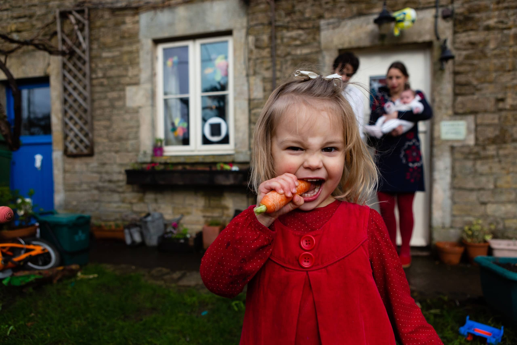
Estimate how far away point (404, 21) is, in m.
3.990
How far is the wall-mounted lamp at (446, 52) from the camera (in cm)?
395.1
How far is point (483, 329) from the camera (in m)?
2.146
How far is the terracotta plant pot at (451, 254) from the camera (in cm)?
389.5
